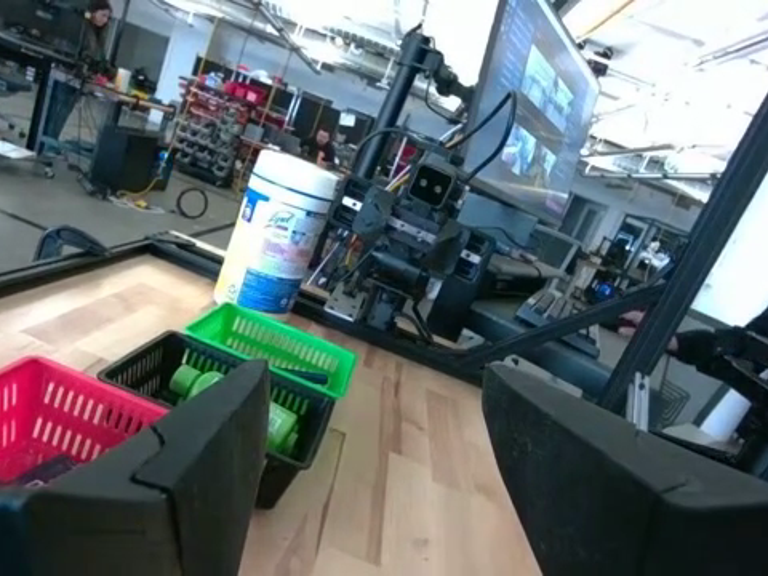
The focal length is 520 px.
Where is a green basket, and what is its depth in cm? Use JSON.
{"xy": [311, 360], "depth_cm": 56.1}
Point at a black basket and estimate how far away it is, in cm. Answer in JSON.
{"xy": [140, 373], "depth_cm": 41.3}
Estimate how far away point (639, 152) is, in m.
4.379
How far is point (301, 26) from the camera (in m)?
4.617
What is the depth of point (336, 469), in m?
0.458
